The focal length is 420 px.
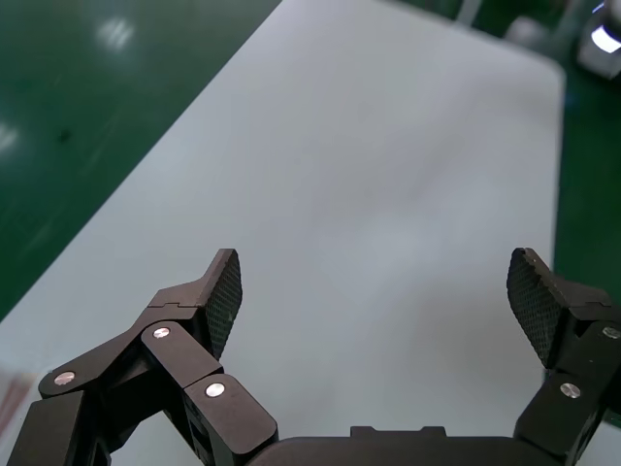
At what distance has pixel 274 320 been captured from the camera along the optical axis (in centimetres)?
48.2

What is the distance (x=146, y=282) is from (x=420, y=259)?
336mm

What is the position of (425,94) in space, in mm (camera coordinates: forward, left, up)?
(702, -195, 234)

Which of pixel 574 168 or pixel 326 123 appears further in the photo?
pixel 574 168

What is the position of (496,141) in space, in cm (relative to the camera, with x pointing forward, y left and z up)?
(68.6, -31.1, 15.4)

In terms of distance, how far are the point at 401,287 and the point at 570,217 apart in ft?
3.85

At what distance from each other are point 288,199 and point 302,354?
19.9 cm

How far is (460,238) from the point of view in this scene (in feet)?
1.91

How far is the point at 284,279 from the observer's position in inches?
19.92

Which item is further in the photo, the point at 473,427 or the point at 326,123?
the point at 326,123

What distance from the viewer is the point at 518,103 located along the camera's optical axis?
29.24 inches

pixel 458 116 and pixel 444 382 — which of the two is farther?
pixel 458 116

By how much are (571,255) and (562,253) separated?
0.03m

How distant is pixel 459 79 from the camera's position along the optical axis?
74.0 centimetres

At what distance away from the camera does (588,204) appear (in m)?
1.43

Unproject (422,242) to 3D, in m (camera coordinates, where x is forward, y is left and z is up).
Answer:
(0.568, -0.154, -0.013)

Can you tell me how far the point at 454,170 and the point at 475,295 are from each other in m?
0.20

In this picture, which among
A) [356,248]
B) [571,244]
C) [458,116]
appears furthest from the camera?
[571,244]

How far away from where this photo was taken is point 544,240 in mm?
605

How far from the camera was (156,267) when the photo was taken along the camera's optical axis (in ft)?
1.58

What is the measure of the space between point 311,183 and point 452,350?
28.3 centimetres

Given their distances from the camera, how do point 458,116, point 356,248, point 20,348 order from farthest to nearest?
point 458,116 → point 356,248 → point 20,348

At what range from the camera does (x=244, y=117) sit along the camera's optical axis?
60.3 cm
